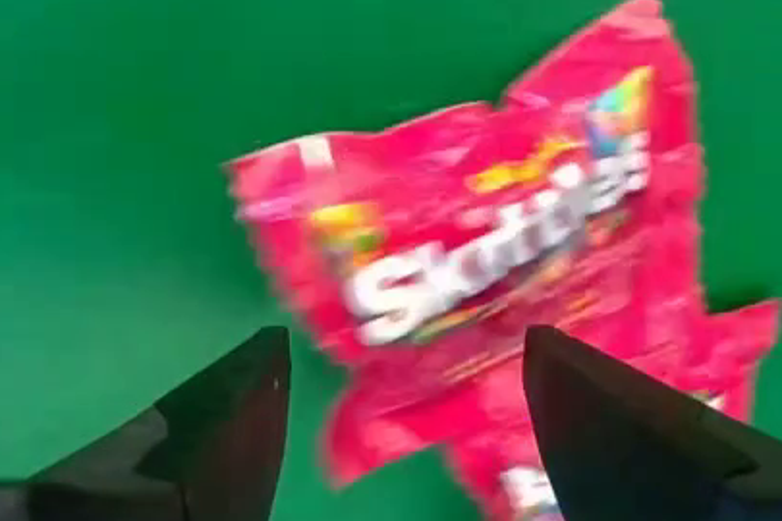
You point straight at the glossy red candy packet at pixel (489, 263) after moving one centimetre to the right and two centimetres up.
